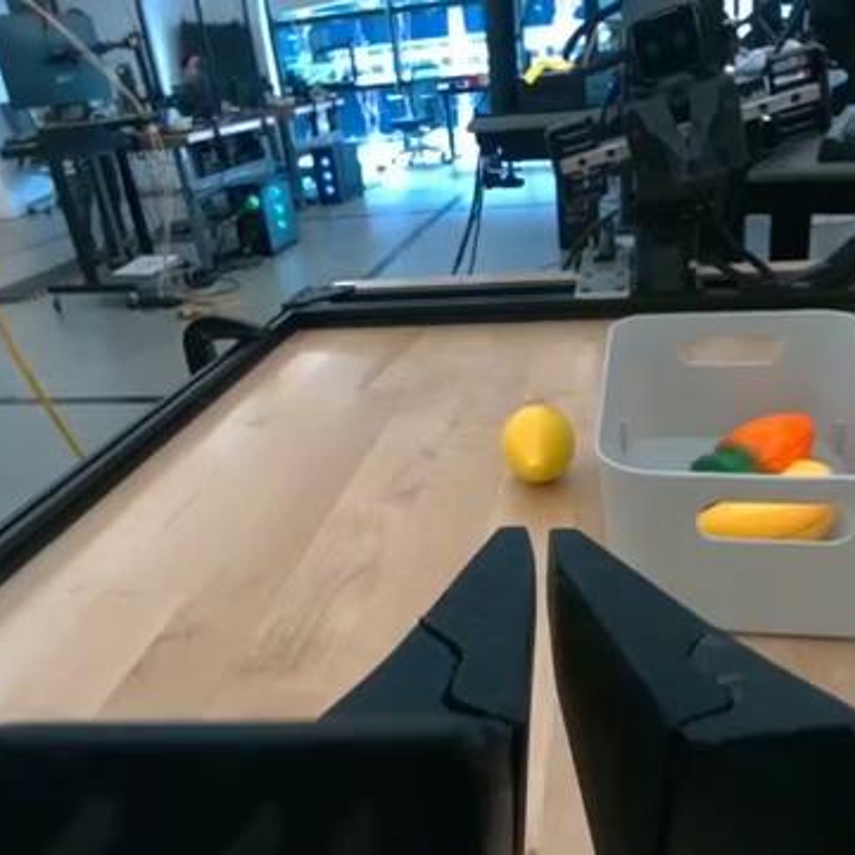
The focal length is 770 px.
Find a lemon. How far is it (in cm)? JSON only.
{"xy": [540, 431], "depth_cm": 43.8}
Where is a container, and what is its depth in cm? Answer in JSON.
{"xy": [708, 371], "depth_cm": 46.3}
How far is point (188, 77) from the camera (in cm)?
442.8
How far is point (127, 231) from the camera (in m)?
4.668
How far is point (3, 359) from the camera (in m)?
3.624
